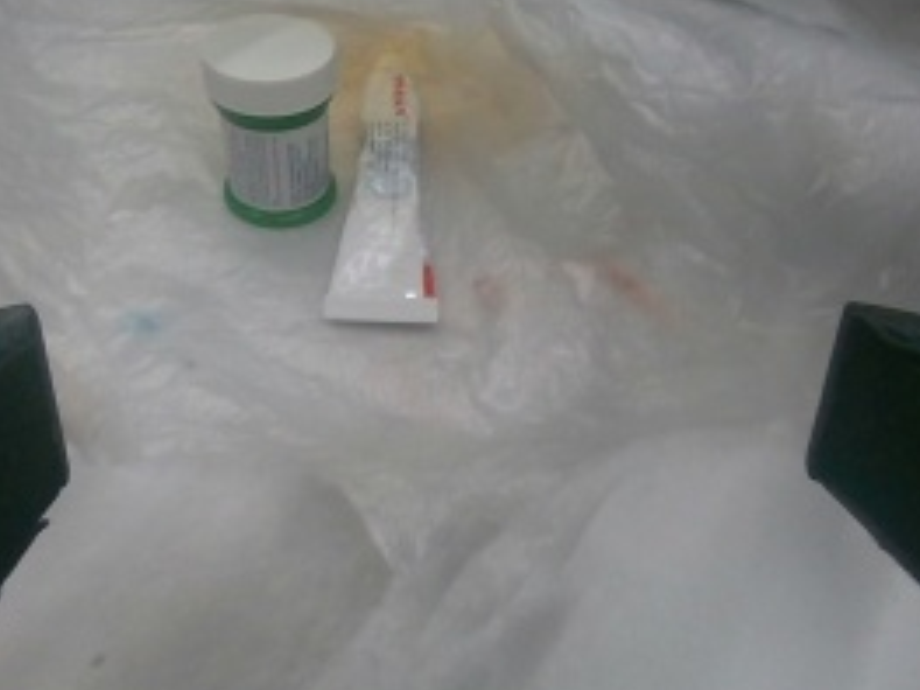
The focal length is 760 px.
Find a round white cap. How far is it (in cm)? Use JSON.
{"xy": [267, 54], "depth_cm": 22.5}
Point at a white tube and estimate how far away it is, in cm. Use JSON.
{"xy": [379, 292], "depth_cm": 23.1}
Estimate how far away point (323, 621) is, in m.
0.170
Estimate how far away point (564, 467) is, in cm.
20.1
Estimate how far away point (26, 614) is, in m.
0.167
